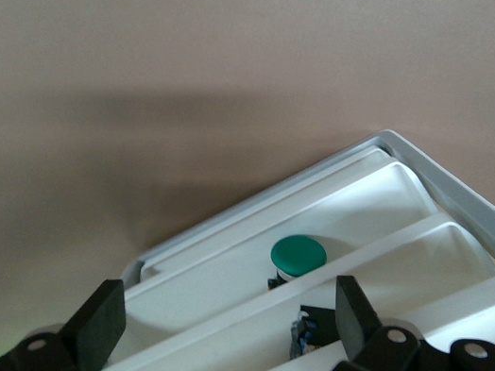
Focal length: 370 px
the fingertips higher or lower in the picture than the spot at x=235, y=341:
Higher.
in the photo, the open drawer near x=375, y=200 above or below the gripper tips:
Above.
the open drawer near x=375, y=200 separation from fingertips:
13.4 cm.
